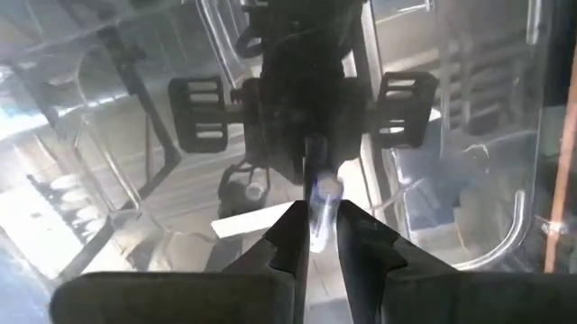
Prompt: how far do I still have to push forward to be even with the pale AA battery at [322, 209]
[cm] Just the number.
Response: 0.6

